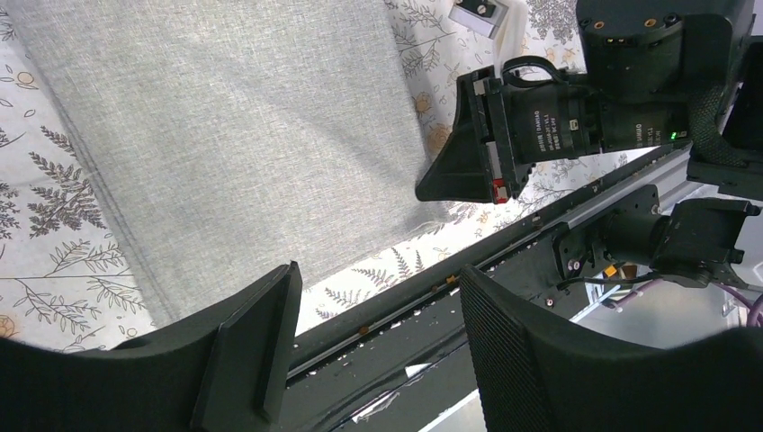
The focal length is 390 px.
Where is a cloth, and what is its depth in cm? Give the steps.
Pixel: (234, 103)
Opposite edges: (81, 163), (418, 126)
Apparent size = √((418 − 81)² + (163 − 126)²) = 339 px
Physical size ≈ 26.2 cm
Distance = focal length × physical size ÷ apparent size = 390 × 26.2 ÷ 339 = 30.1 cm
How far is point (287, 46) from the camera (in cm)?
30.6
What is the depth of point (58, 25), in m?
0.243
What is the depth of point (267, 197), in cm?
31.1
